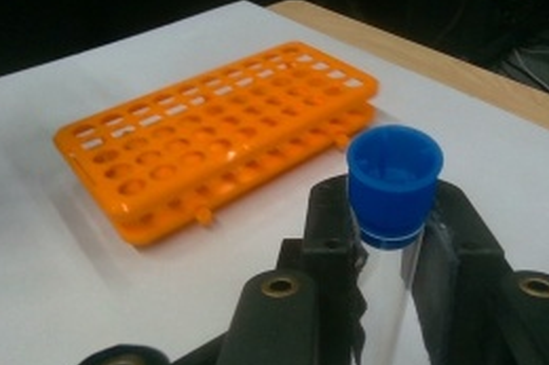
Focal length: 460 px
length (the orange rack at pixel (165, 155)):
0.235 m
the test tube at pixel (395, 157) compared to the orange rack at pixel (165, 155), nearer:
The test tube
